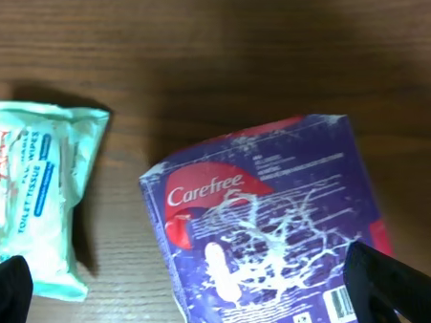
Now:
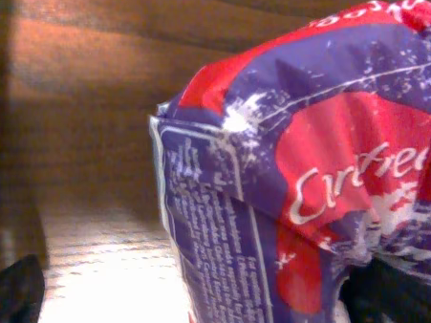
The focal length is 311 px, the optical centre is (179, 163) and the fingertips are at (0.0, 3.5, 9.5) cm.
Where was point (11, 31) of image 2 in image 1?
[108, 138]
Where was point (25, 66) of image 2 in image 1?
[112, 152]
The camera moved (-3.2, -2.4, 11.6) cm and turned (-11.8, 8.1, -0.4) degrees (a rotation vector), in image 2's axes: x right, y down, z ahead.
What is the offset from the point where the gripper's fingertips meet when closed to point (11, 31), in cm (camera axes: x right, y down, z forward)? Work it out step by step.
In image 1: (108, 138)
Lens distortion: small
With the camera's turn undone = (108, 138) rotated by (11.8, -8.1, 0.4) degrees = (56, 68)
Parallax in x = 56 - 11 = 45 px
Pixels from centre = 56 - 179 = -123 px
Depth = (focal length * move right - pixels from centre * move ahead) / parallax = (311 * (-3.2) - (-123) * 11.6) / 45 = (-995.2 - (-1426.8)) / 45 = 431.6 / 45 = 9.6 cm
Right of the camera = (x - centre x) * depth / focal length = (11 - 179) * 9.6 / 311 = -5.2 cm
Down from the camera = (y - centre y) * depth / focal length = (31 - 163) * 9.6 / 311 = -4.1 cm
From the fingertips = (right, down, depth) - fingertips = (-5.2, -4.1, 9.6) - (0.0, 3.5, 9.5) = (-5.2, -7.6, 0.1) cm
Is that point where the fingertips would close? no
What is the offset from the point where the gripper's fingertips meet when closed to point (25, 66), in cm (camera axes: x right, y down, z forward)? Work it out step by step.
In image 1: (112, 152)
Lens distortion: small
With the camera's turn undone = (112, 152) rotated by (11.8, -8.1, 0.4) degrees = (62, 84)
Parallax in x = 62 - 25 = 37 px
Pixels from centre = 62 - 179 = -117 px
Depth = (focal length * move right - pixels from centre * move ahead) / parallax = (311 * (-3.2) - (-117) * 11.6) / 37 = (-995.2 - (-1357.2)) / 37 = 362 / 37 = 9.8 cm
Right of the camera = (x - centre x) * depth / focal length = (25 - 179) * 9.8 / 311 = -4.9 cm
Down from the camera = (y - centre y) * depth / focal length = (66 - 163) * 9.8 / 311 = -3.1 cm
From the fingertips = (right, down, depth) - fingertips = (-4.9, -3.1, 9.8) - (0.0, 3.5, 9.5) = (-4.9, -6.6, 0.3) cm
Is that point where the fingertips would close? no
